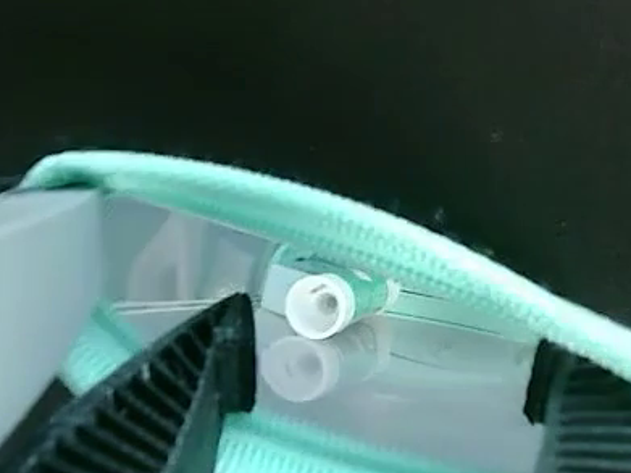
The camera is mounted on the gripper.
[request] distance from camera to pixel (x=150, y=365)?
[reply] 0.112 meters
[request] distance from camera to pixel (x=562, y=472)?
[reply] 0.095 meters
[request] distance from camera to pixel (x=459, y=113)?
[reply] 0.341 meters
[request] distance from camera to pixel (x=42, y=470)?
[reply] 0.090 meters
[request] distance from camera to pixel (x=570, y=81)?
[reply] 0.332 meters
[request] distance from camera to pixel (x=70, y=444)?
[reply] 0.093 meters
